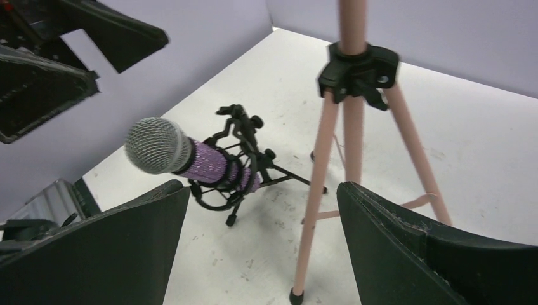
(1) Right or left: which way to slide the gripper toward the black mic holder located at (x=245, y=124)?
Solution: Should be left.
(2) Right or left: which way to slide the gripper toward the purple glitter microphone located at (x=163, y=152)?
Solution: Should be left.
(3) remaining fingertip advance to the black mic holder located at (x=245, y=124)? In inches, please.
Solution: 7.6 in along the approach axis.
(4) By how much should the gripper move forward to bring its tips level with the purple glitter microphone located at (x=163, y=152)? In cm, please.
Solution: Something like 6.8 cm.
